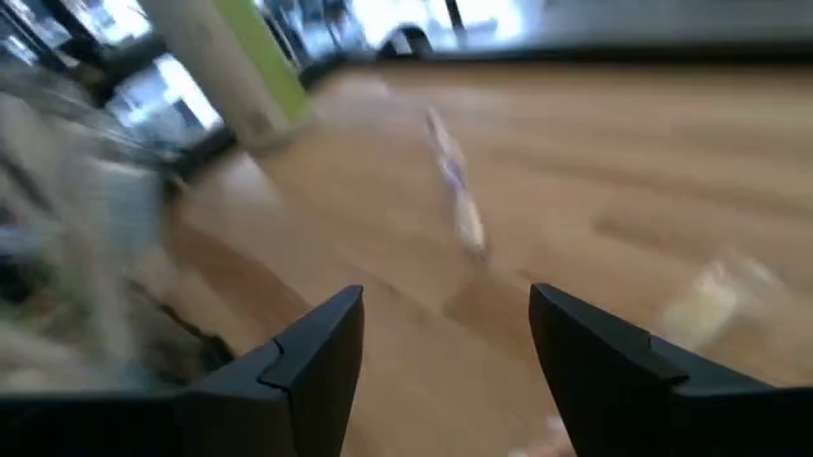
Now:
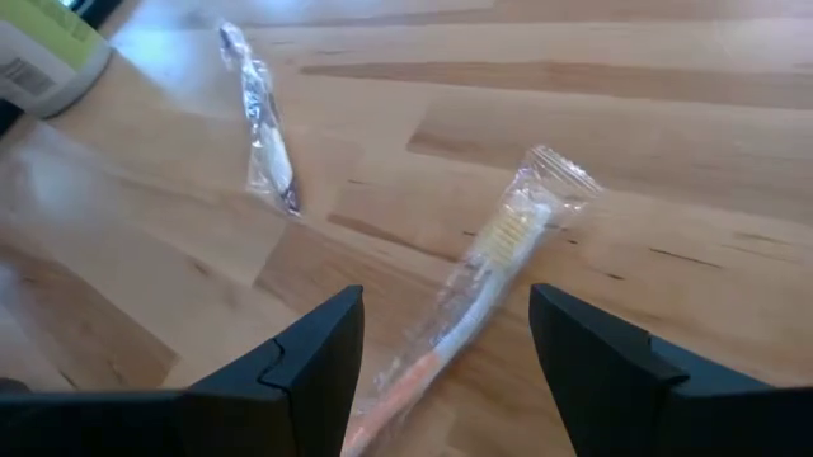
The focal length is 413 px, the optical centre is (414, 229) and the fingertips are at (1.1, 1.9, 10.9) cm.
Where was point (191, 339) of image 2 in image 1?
[380, 344]
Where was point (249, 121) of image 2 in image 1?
[445, 181]
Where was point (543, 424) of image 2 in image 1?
out of view
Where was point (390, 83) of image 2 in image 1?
[575, 177]
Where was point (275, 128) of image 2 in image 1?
[466, 191]
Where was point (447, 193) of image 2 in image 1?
[631, 274]
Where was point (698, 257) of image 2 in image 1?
out of view
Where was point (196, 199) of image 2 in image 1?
[392, 237]
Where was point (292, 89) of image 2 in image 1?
[483, 166]
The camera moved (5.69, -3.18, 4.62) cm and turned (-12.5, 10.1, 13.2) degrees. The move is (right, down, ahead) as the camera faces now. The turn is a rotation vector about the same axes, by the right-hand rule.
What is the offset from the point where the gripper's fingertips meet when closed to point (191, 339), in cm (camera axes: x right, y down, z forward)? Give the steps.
Same point in image 1: (380, 344)
Lens distortion: small
Without the rotation = (380, 344) rotated by (12.5, -10.1, -13.2) degrees = (325, 266)
Disparity in x = 325 - 191 = 134 px
Pixels from centre = 325 - 414 = -89 px
Depth = (focal length * move right - pixels from centre * move ahead) / disparity = (413 * 5.69 - (-89) * 4.62) / 134 = (2349.97 - (-411.18)) / 134 = 2761.15 / 134 = 20.6 cm
Right of the camera = (x - centre x) * depth / focal length = (191 - 414) * 20.6 / 413 = -11.1 cm
Down from the camera = (y - centre y) * depth / focal length = (339 - 229) * 20.6 / 413 = 5.5 cm
Offset = (right, down, depth) - fingertips = (-11.1, 5.5, 20.6) - (1.1, 1.9, 10.9) = (-12.2, 3.6, 9.7) cm
Between the fingers? no
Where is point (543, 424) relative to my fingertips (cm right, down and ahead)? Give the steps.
Same point in image 1: out of view, so can't triangulate
Depth by eye ≈ 12.8 cm
Right of the camera = (x - centre x) * depth / focal length = (543 - 414) * 12.8 / 413 = 4.0 cm
Down from the camera = (y - centre y) * depth / focal length = (424 - 229) * 12.8 / 413 = 6.0 cm
Offset = (right, down, depth) - fingertips = (4.0, 6.0, 12.8) - (1.1, 1.9, 10.9) = (2.9, 4.1, 1.9) cm
Between the fingers? no
